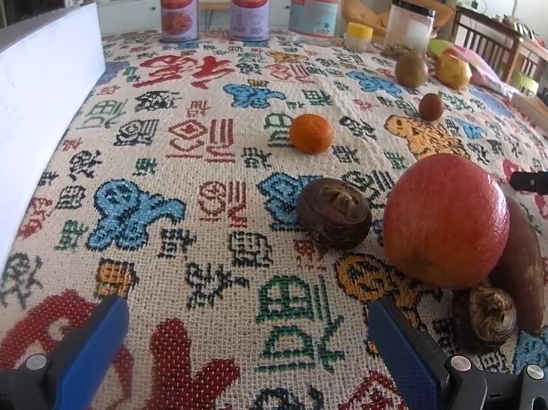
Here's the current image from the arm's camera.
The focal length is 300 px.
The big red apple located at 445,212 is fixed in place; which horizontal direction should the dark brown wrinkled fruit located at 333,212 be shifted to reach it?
right
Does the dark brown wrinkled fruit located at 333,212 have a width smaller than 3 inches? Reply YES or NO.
YES
